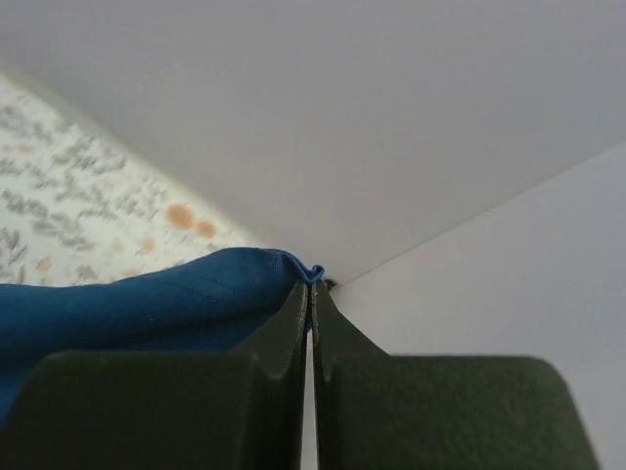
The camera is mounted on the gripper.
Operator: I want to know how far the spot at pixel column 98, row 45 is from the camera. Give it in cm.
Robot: 44.7 cm
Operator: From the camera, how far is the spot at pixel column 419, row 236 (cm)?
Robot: 55.9 cm
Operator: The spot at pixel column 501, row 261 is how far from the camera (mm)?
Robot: 433 mm
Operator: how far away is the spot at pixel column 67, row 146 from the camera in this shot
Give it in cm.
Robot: 48.1 cm
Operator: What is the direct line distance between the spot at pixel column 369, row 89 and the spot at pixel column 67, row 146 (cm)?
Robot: 37.9 cm
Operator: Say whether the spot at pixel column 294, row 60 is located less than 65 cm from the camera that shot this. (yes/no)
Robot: yes
